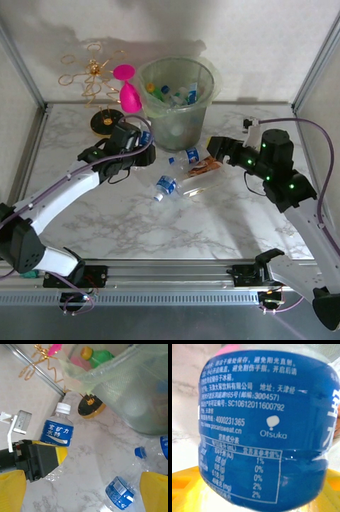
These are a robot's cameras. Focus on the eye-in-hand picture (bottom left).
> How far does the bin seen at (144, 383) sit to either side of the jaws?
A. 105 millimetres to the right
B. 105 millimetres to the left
A.
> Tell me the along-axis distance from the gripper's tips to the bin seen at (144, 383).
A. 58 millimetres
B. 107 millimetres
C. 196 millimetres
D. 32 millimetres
C.
